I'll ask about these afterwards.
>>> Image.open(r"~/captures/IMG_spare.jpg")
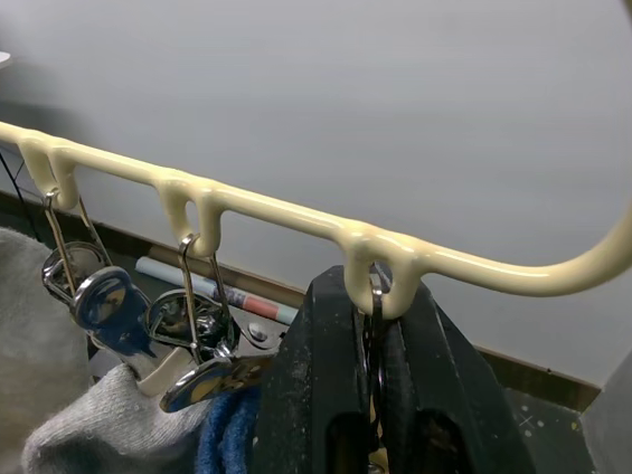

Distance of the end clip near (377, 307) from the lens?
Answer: 0.075 m
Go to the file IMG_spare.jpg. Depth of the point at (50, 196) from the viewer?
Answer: 0.105 m
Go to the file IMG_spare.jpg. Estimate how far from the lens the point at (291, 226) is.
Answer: 0.076 m
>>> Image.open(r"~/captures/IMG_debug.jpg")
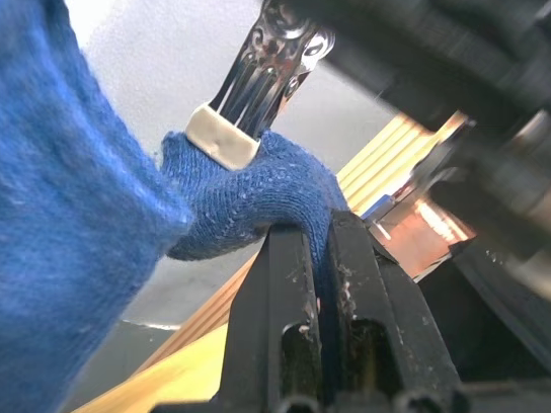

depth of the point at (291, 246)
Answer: 0.081 m
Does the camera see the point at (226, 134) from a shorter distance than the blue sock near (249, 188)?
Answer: no
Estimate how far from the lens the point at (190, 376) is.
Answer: 0.261 m
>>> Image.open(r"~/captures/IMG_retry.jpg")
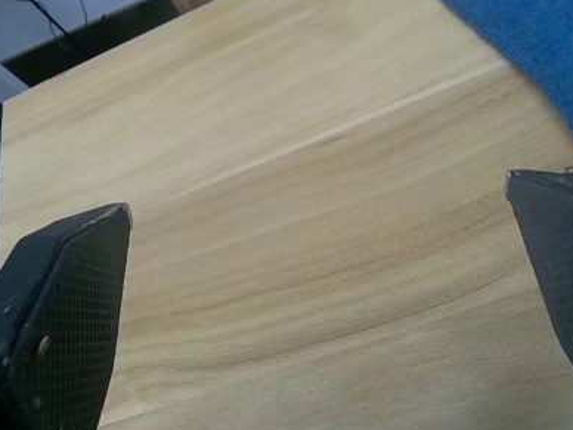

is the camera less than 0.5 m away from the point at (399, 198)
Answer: yes
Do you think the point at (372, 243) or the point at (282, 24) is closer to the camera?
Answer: the point at (372, 243)
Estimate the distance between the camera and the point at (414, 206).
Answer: 0.210 m
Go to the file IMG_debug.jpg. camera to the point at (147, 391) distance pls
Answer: 0.228 m
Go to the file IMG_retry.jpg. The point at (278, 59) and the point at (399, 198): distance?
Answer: 0.099 m
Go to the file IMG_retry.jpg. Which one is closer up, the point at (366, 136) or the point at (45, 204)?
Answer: the point at (366, 136)
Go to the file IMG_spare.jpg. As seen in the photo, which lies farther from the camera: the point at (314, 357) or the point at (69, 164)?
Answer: the point at (69, 164)
